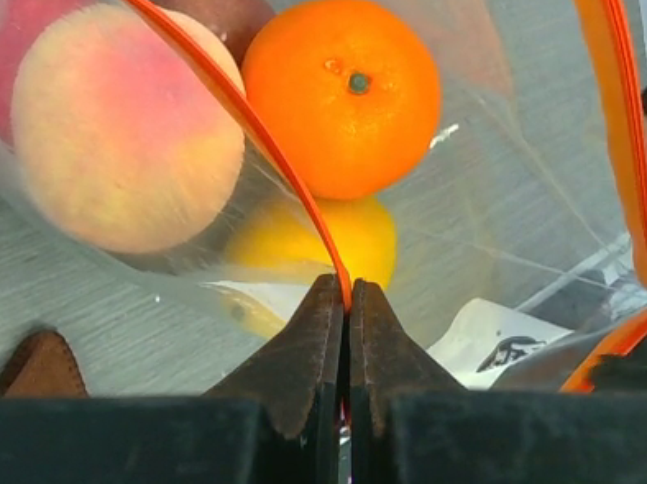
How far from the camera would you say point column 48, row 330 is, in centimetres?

About 32.5 centimetres from the camera.

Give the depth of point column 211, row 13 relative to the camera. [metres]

Roughly 0.254 metres.

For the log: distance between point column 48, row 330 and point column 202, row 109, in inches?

Straight line: 7.1 inches.

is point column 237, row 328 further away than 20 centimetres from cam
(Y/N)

Y

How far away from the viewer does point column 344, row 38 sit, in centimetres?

Maybe 22.1 centimetres.

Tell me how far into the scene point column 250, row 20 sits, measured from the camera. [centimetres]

The camera is 26.7 centimetres from point column 250, row 20.

